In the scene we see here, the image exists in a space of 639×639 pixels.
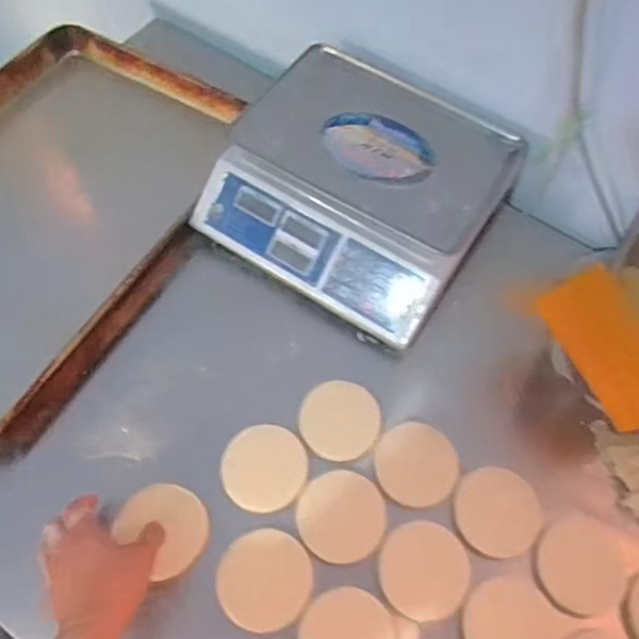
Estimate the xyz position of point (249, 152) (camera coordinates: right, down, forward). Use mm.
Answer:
(-91, -218, 786)

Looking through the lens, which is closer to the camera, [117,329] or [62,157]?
[117,329]

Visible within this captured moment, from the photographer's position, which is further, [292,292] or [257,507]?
[292,292]

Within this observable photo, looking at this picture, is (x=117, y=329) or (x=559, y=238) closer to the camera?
(x=117, y=329)

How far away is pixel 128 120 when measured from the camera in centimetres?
102.6

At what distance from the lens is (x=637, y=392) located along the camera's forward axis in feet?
2.08

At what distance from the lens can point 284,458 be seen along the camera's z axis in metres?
0.69

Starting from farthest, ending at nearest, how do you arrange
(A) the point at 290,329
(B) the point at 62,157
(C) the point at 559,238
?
(B) the point at 62,157 → (C) the point at 559,238 → (A) the point at 290,329

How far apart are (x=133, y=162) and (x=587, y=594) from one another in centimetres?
92.8

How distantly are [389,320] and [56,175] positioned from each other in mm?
635

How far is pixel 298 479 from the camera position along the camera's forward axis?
688mm

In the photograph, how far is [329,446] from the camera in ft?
2.30

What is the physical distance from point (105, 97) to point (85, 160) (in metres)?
0.11

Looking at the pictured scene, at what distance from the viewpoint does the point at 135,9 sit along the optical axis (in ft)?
5.82

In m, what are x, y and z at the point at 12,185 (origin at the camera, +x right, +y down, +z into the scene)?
(-0.493, -0.215, 0.965)

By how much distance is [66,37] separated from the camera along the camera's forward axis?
3.131ft

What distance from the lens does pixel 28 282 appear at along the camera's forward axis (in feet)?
3.29

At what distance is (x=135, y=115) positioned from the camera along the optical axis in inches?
40.47

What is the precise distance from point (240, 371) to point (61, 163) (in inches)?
20.58

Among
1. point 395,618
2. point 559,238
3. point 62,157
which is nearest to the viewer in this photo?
point 395,618

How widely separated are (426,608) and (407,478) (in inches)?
5.21

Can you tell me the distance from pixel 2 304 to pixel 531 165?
851mm

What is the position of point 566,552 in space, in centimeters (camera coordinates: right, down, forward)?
(26.5, 25.0, 64.6)
